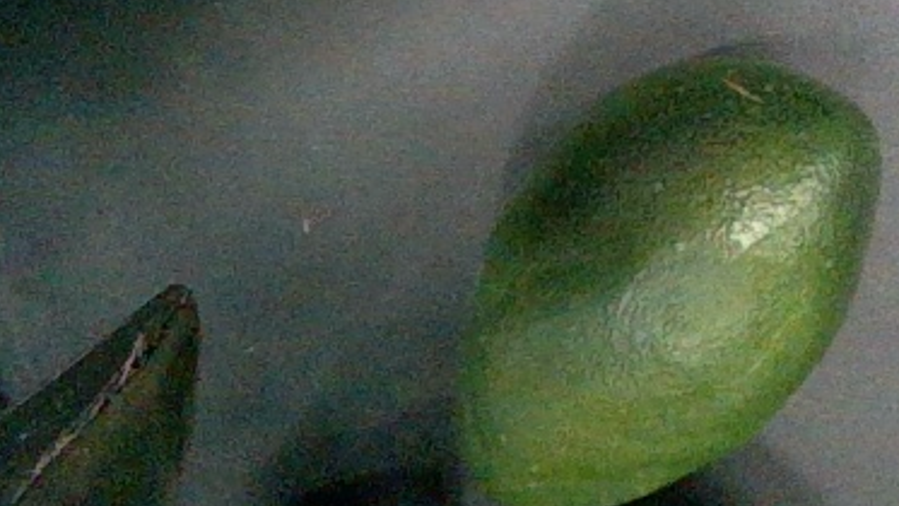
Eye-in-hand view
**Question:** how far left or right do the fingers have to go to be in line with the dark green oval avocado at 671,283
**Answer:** Right: 1.4 centimetres.

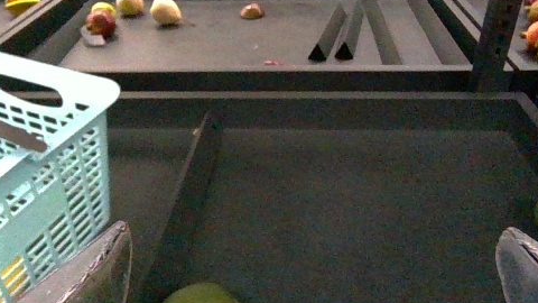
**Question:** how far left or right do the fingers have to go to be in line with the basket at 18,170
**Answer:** Left: 22.6 centimetres.

